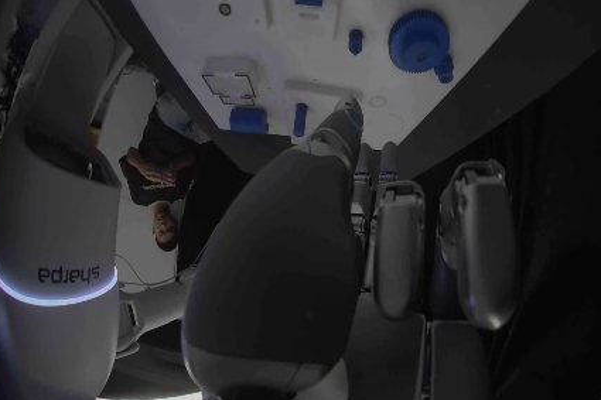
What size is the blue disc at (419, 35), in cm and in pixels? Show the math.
Actual size ≈ 4.8 cm
Edges: (419, 12), (419, 72)
Apparent size = 72 - 12 = 60 px
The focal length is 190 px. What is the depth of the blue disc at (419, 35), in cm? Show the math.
Distance from the camera = focal length × actual size / apparent size = 190 × 4.8 / 60 = 15.2 cm
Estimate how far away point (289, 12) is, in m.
0.144
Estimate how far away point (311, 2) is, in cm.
12.0
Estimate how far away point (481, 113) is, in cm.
21.8
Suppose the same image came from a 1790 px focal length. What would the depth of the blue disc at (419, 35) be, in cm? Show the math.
Distance from the camera = focal length × actual size / apparent size = 1790 × 4.8 / 60 = 143.2 cm
